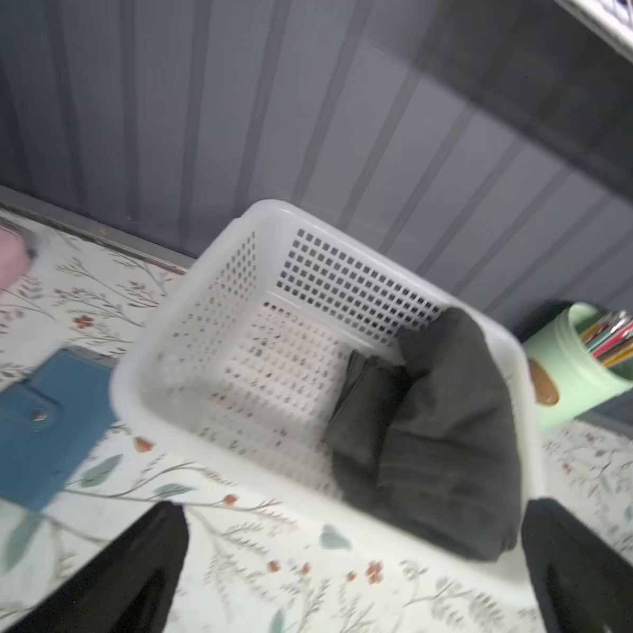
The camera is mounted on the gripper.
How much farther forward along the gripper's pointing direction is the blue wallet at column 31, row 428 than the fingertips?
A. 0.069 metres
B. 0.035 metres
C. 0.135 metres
C
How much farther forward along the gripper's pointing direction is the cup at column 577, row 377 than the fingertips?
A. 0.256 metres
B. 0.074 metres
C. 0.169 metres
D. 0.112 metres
A
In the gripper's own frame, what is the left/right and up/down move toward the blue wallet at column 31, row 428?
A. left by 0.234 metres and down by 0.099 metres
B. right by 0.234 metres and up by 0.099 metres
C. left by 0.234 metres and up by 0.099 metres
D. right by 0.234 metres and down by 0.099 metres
A
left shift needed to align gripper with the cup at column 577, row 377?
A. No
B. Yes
A
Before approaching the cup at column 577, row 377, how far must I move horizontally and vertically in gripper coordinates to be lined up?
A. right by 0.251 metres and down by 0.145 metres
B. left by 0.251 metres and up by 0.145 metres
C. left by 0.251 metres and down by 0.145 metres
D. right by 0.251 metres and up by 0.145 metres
A
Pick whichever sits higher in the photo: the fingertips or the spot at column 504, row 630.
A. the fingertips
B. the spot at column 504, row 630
A
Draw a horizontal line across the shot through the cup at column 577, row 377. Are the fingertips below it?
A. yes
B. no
A
